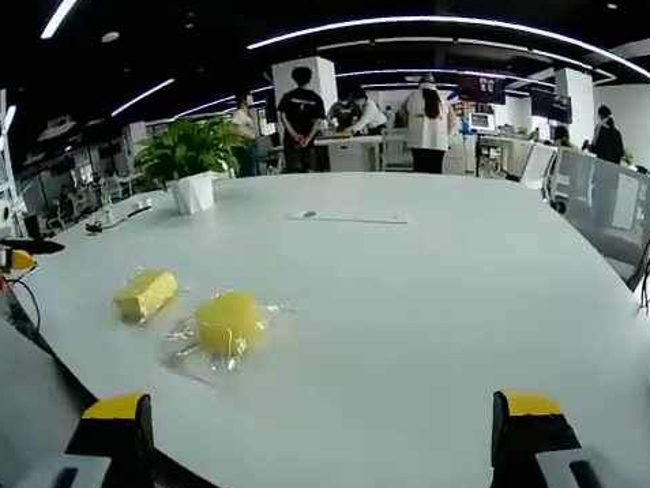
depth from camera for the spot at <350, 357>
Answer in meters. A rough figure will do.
0.28 m
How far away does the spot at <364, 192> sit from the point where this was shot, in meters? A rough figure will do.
0.92 m
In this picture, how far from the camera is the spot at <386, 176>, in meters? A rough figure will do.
1.20 m
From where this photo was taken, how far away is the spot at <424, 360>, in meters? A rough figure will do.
0.26 m
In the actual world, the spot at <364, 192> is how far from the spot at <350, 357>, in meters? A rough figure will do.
0.71 m
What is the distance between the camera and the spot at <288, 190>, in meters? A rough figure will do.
1.07 m
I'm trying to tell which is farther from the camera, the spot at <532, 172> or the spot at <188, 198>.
the spot at <532, 172>
